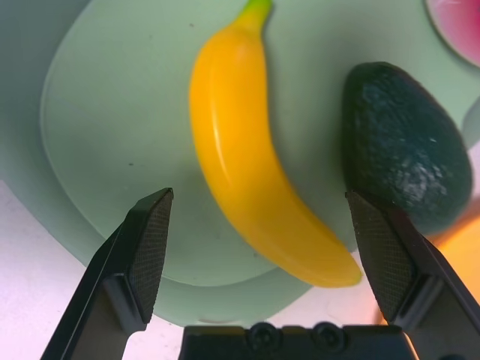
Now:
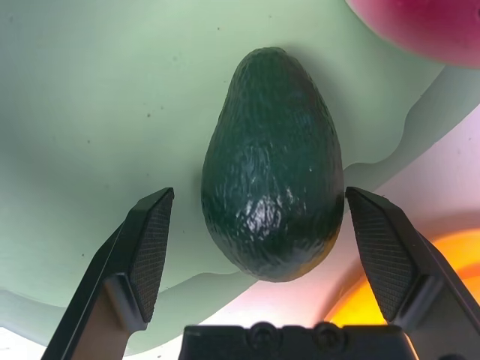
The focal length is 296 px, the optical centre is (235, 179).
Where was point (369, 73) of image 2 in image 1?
[438, 92]
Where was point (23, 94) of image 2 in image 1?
[168, 100]
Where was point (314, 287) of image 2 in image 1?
hidden
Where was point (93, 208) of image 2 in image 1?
[217, 205]
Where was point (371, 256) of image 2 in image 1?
on the gripper
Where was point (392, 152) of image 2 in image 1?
hidden
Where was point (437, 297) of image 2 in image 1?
on the gripper
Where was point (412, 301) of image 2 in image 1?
on the gripper
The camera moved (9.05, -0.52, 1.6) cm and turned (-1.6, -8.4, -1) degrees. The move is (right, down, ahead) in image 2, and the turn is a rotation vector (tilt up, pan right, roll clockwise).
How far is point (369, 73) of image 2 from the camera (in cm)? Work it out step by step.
Same point in image 1: (438, 92)
Lens distortion: small
Without the rotation = (438, 92) rotated by (1.6, 8.4, 1) degrees = (514, 76)
Disparity in x = 514 − 369 = 145 px
Pixels from centre = 514 − 235 = 279 px
Depth = (focal length × move right − pixels from centre × move ahead) ÷ disparity = (296 × 9.05 − 279 × 1.6) ÷ 145 = (2678.8 − 446.4) ÷ 145 = 2232.4 ÷ 145 = 15.4 cm
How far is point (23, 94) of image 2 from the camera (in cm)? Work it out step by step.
Same point in image 1: (168, 100)
Lens distortion: small
Without the rotation = (168, 100) rotated by (1.6, 8.4, 1) degrees = (214, 92)
Disparity in x = 214 − 23 = 191 px
Pixels from centre = 214 − 235 = -21 px
Depth = (focal length × move right − pixels from centre × move ahead) ÷ disparity = (296 × 9.05 − (-21) × 1.6) ÷ 191 = (2678.8 − (-33.6)) ÷ 191 = 2712.4 ÷ 191 = 14.2 cm
